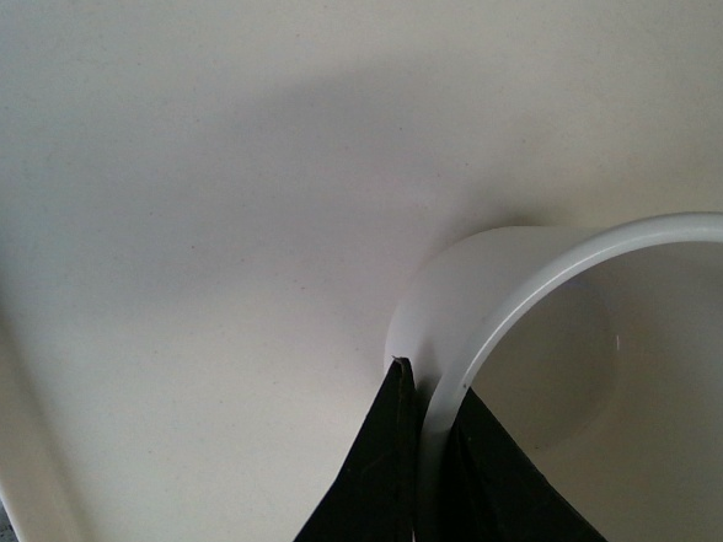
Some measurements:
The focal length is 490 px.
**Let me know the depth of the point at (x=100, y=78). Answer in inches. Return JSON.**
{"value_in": 6.2}

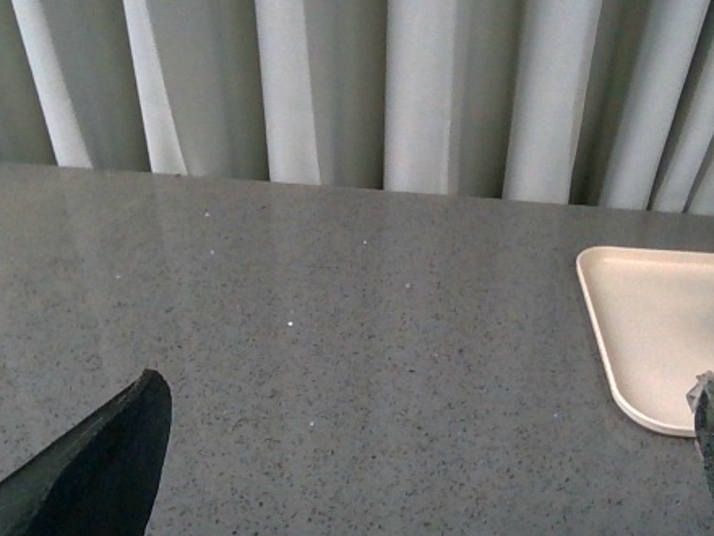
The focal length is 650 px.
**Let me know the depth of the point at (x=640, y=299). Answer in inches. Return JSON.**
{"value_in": 21.1}

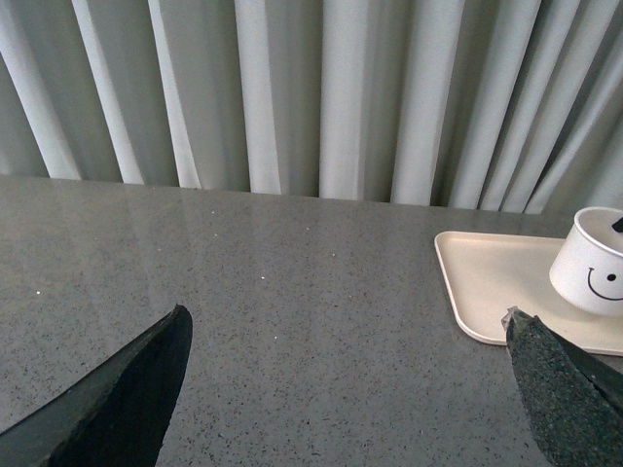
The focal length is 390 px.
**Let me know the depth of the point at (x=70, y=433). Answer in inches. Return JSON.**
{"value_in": 2.3}

